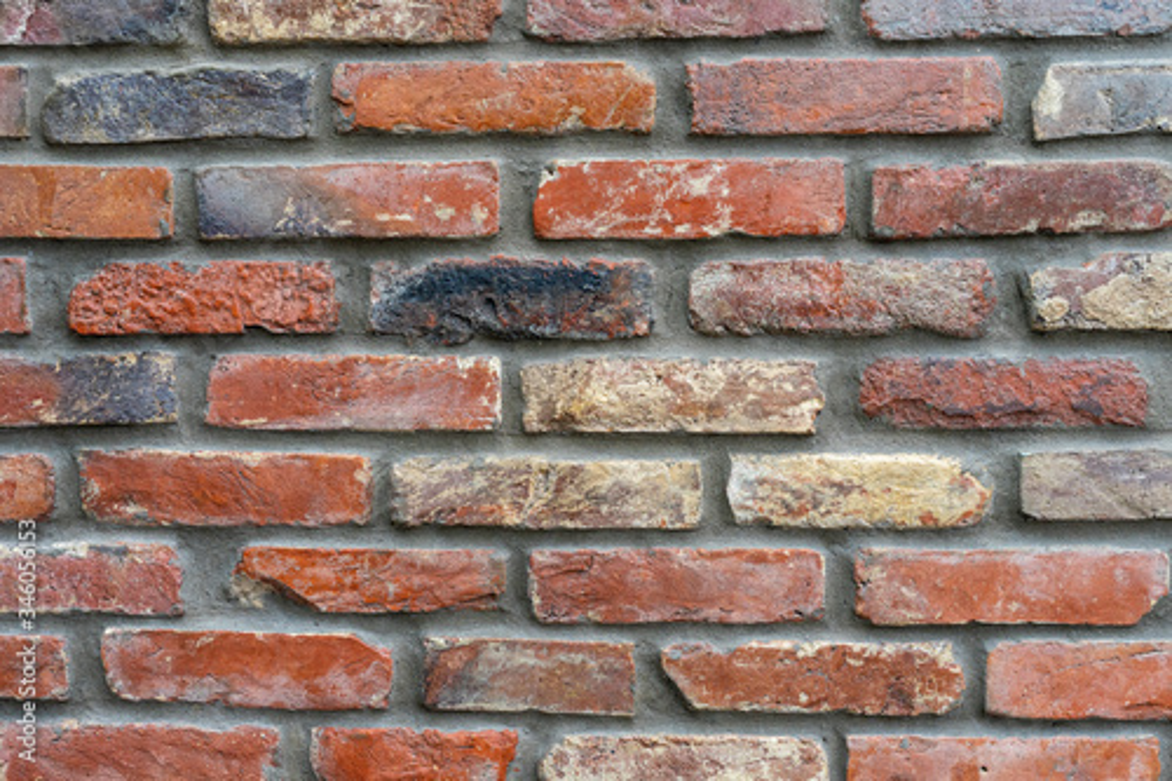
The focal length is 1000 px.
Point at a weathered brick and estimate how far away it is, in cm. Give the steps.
Position in the image: (493, 97)
Opposite edges: (334, 97), (655, 99)
Size in the image = sqrt((655 - 334)^2 + (99 - 97)^2) = 321 px
True size: about 21.1 cm
Distance from the camera = focal length * true size / size in the image = 1000 * 21.1 / 321 = 65.7 cm
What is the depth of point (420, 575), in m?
0.670
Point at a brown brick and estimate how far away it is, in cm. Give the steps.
Position in the image: (690, 198)
Opposite edges: (535, 202), (845, 195)
Size in the image = sqrt((845 - 535)^2 + (202 - 195)^2) = 310 px
True size: about 20.2 cm
Distance from the camera = focal length * true size / size in the image = 1000 * 20.2 / 310 = 65.2 cm
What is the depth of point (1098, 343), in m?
0.655
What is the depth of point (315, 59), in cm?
66.3
